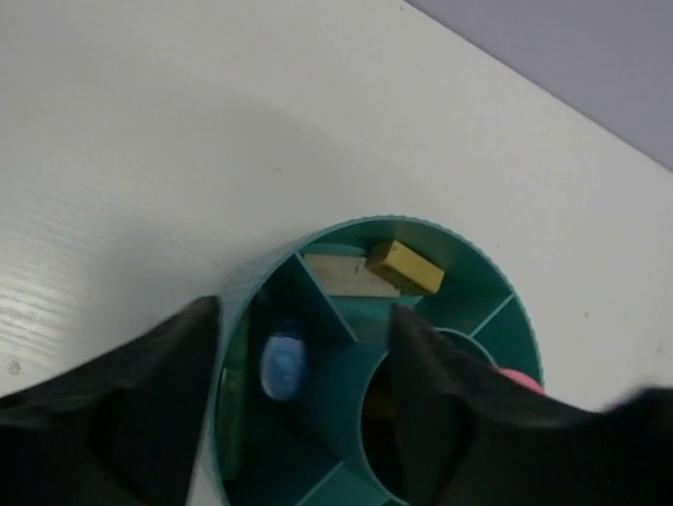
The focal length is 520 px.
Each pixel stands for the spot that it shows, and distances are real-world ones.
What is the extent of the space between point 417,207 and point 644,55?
0.17 meters

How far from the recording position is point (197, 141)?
272 millimetres

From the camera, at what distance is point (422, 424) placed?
3.81 inches

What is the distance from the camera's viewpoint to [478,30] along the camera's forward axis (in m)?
0.35

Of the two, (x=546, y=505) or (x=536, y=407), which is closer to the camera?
(x=546, y=505)

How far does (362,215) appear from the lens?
1.013 feet

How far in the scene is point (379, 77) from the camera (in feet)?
1.06

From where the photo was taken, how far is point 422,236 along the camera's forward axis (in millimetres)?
228

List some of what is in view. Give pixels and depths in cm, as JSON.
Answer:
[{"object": "teal organiser", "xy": [478, 281], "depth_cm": 23.9}]

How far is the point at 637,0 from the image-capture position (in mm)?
288

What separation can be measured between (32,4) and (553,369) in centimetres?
37.7

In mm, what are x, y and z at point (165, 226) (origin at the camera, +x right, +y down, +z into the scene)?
(-88, -13, 260)

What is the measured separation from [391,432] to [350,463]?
0.75 inches

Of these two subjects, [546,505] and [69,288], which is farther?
[69,288]

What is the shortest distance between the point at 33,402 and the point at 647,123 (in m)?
0.43

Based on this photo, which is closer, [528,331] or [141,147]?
[528,331]

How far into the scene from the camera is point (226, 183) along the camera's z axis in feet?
0.91

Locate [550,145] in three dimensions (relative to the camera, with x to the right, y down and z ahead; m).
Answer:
(0.156, -0.078, 0.378)
